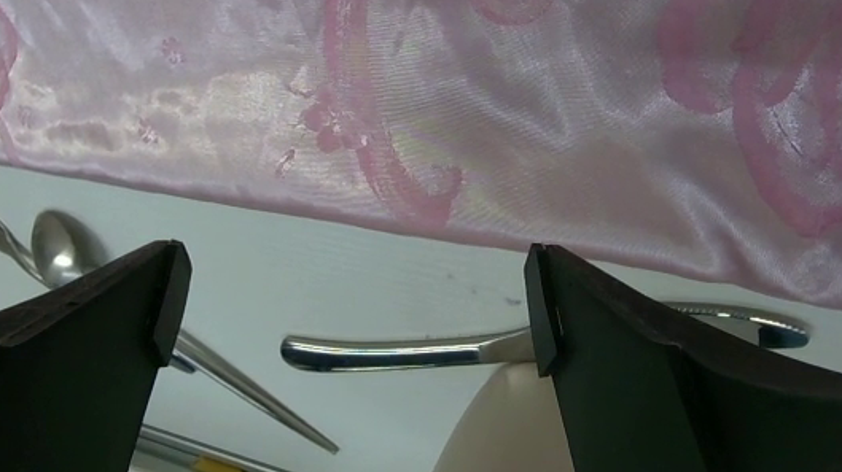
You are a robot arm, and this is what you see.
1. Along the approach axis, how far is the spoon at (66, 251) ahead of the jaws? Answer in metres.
about 0.103 m
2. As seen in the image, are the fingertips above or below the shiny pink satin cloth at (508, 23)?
below
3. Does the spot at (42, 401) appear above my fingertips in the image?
no
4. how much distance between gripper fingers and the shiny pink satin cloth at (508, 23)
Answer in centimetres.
about 9.0 cm
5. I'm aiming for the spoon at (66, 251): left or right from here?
left
